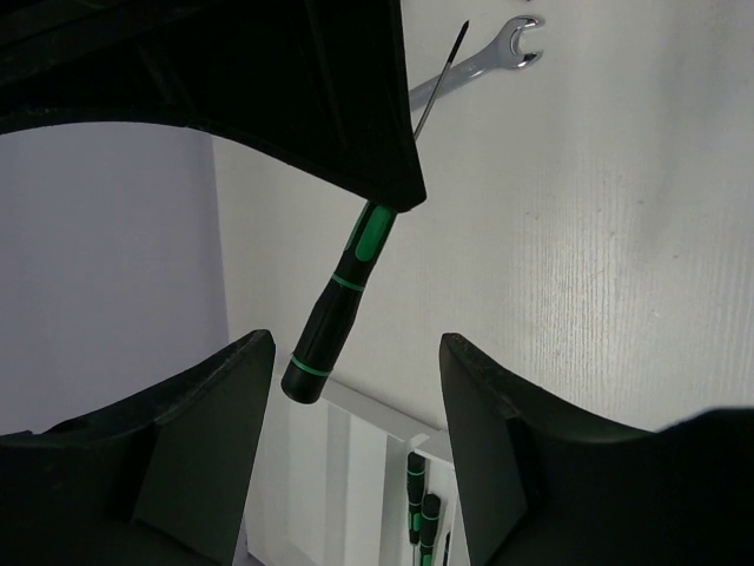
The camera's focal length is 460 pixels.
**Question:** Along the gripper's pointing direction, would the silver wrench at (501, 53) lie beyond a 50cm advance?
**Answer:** no

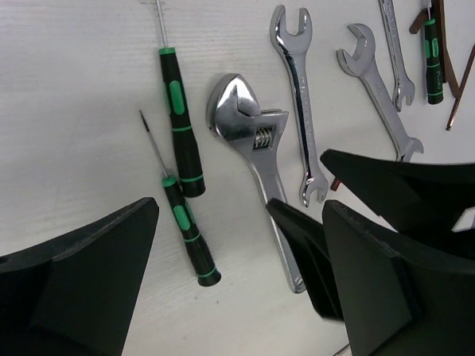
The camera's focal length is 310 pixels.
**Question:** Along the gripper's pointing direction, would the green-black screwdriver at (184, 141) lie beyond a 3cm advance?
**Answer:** yes

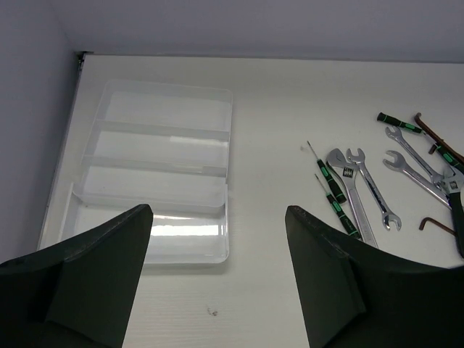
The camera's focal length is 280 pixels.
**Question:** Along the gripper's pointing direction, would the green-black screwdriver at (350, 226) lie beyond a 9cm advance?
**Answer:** yes

